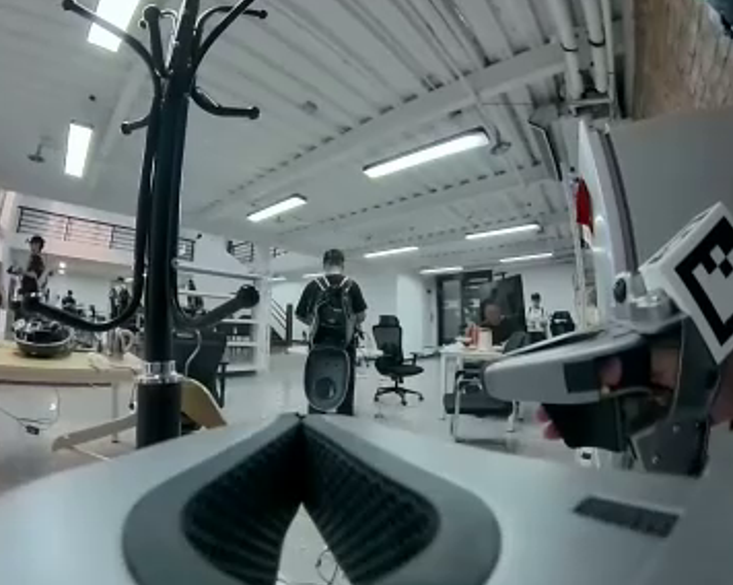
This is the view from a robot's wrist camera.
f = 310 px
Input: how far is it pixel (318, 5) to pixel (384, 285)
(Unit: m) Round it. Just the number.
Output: 3.8
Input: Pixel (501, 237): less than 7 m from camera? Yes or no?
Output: yes
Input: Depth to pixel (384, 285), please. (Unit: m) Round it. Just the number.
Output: 4.8
